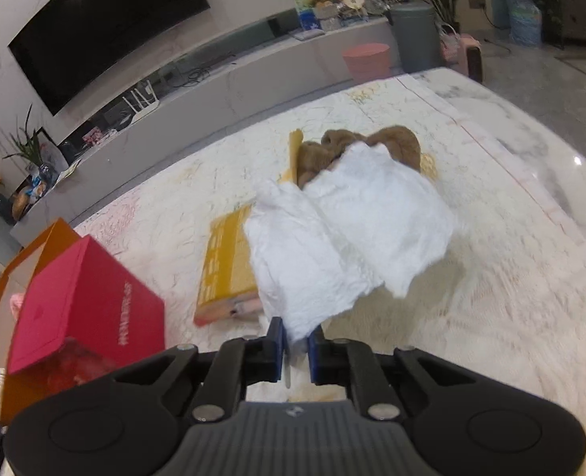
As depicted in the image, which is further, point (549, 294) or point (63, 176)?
point (63, 176)

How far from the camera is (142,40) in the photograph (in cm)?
121.3

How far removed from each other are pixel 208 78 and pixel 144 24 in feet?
1.710

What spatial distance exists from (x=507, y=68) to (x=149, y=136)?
206.1 centimetres

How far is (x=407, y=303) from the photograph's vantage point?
0.206 m

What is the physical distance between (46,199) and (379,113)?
2166mm

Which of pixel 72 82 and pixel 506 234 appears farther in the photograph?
pixel 72 82

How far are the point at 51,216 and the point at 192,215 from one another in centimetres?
204.7

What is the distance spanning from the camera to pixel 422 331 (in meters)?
0.189

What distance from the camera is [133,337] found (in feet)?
0.721

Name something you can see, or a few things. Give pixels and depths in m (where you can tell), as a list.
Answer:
- pink stool [365, 62]: 1.104 m
- grey bin [413, 34]: 1.135 m
- brown plush toy [333, 145]
- pale furry cover [501, 305]: 0.175 m
- white fluffy cloth [349, 225]

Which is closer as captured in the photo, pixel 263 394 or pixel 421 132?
pixel 263 394

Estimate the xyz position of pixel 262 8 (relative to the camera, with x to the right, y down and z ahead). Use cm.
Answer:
(-17.9, -130.9, 131.3)

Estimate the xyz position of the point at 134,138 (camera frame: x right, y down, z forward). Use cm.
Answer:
(-90.8, -58.2, 147.5)

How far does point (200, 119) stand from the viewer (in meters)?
1.503

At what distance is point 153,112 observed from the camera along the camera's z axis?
4.611 ft

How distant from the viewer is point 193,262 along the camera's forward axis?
1.060ft

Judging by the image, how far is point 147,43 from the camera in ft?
4.266
